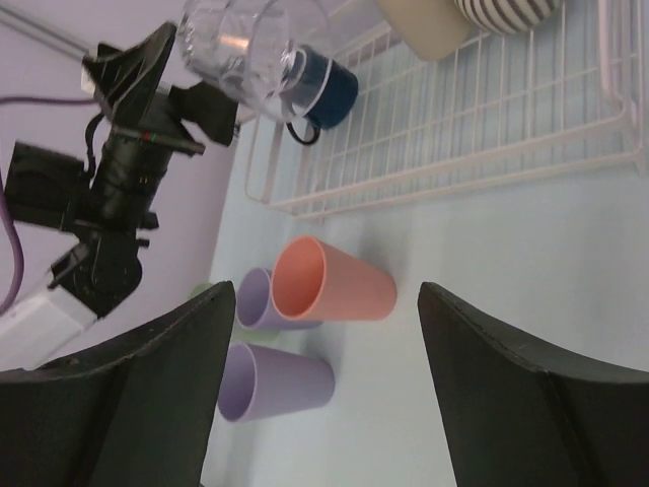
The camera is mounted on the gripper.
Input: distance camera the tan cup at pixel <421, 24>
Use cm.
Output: 40.0cm
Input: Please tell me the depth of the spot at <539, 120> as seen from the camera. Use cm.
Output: 38.3cm
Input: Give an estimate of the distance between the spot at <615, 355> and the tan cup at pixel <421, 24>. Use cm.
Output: 34.7cm
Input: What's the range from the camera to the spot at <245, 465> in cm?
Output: 58.5cm
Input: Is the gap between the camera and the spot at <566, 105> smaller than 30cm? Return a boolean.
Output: false
